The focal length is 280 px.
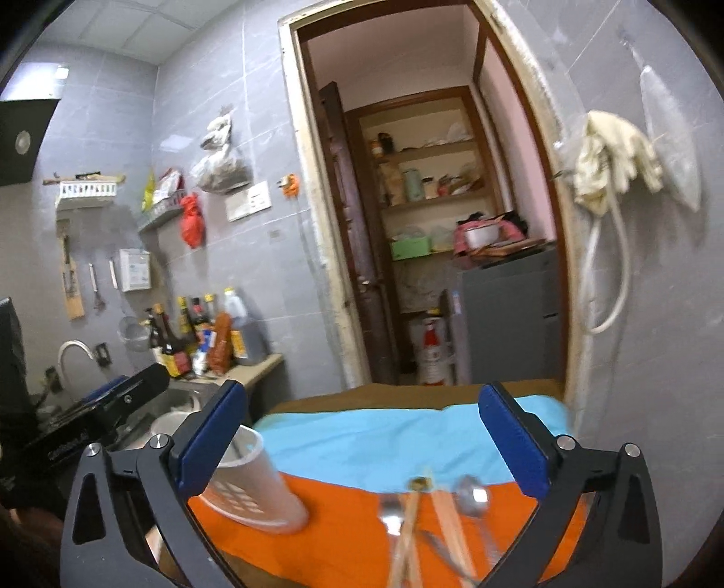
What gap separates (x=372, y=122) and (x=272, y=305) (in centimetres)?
173.5

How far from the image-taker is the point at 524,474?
0.208 feet

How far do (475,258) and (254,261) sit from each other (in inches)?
37.55

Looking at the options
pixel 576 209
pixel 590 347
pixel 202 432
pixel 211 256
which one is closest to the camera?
pixel 202 432

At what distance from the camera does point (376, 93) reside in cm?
166.6

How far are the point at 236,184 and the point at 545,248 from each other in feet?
3.887

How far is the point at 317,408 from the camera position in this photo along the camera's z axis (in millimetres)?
476

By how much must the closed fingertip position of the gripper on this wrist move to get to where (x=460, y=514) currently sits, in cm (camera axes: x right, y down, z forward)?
(10.8, 19.2, 9.1)

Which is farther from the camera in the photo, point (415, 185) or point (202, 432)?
point (415, 185)

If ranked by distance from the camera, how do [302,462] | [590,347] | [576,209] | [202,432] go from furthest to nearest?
[590,347] → [576,209] → [302,462] → [202,432]

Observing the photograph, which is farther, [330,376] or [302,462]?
[330,376]

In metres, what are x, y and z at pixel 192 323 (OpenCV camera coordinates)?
(-0.626, 0.078, 0.908)

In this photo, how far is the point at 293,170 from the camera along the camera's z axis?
0.735m

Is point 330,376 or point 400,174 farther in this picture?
point 400,174

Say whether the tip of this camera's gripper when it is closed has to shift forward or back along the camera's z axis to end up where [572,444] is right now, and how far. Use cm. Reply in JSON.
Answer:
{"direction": "back", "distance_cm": 7.2}

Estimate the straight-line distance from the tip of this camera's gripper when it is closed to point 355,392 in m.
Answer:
0.405

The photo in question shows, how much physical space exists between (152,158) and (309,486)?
54.03 inches

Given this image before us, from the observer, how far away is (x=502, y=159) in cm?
145.9

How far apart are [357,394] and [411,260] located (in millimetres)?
1582

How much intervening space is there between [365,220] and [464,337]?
2.517 feet

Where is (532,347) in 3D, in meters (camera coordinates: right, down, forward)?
(0.740, 0.194, 1.014)

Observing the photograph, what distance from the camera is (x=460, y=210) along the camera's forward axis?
6.048 feet

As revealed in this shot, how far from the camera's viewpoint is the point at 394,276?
6.637 feet

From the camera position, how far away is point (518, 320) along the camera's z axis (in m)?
1.003

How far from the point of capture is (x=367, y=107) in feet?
5.598

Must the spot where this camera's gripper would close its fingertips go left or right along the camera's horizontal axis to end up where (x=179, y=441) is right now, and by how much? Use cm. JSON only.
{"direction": "left", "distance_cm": 5.7}

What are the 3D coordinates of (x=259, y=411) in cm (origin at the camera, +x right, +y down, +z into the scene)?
(-39.0, 42.7, 98.3)
